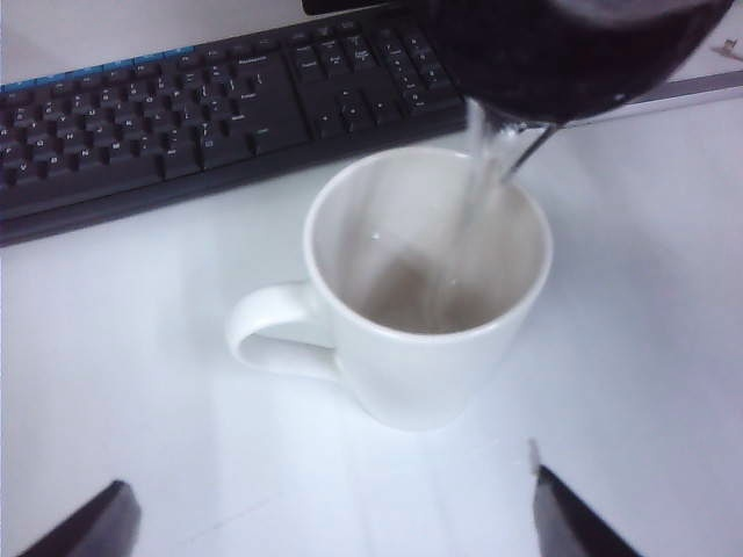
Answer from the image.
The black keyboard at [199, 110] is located 325 mm from the end effector's fingertips.
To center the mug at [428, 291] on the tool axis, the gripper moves 32 mm to the right and 58 mm down.
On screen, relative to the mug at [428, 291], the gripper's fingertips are lower.
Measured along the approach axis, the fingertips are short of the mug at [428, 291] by 170 mm.
